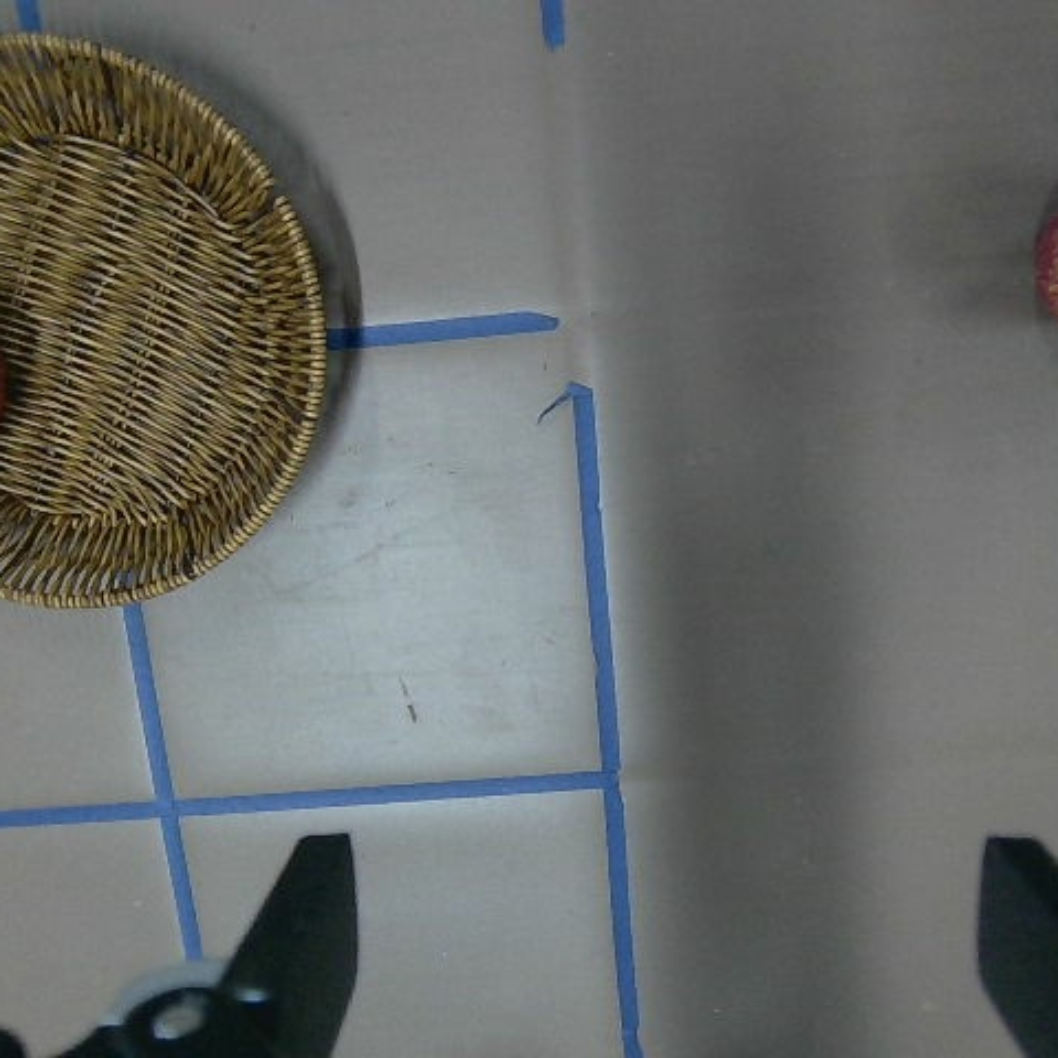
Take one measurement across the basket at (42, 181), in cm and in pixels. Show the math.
True span ~ 24.8 cm
Edges: (88, 42), (88, 605)
Apparent span = 605 - 42 = 563 px
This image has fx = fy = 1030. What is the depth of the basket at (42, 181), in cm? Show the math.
Depth = focal length * true span / apparent span = 1030 * 24.8 / 563 = 45.4 cm
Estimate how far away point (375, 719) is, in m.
0.537
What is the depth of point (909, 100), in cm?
46.0
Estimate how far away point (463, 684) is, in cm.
53.2
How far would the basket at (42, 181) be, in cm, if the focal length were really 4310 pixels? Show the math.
Depth = focal length * true span / apparent span = 4310 * 24.8 / 563 = 189.9 cm
